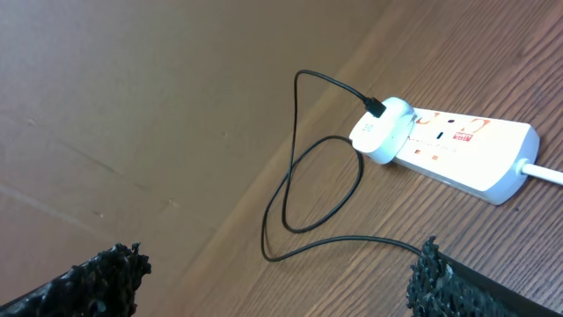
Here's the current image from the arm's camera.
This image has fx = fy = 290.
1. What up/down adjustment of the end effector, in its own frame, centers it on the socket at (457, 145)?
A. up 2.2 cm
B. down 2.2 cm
B. down 2.2 cm
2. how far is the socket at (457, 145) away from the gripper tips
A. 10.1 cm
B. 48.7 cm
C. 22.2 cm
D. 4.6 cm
C. 22.2 cm
